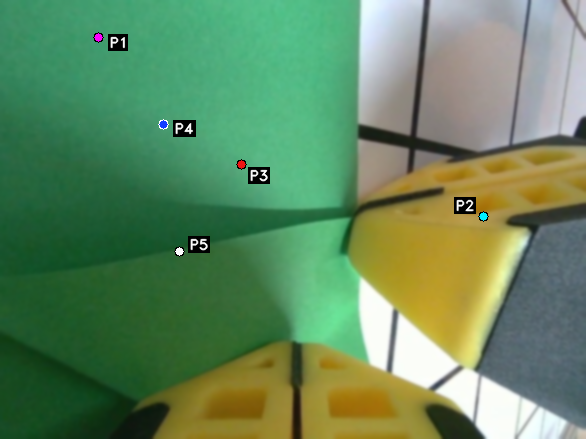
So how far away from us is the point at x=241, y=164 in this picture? 7.9cm
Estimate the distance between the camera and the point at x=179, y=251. 7.1cm
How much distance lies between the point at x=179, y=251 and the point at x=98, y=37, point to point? 3.7cm
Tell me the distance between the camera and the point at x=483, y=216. 8.2cm
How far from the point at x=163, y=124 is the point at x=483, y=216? 6.6cm
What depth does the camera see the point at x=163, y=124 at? 6.7cm
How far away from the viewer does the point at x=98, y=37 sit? 5.7cm
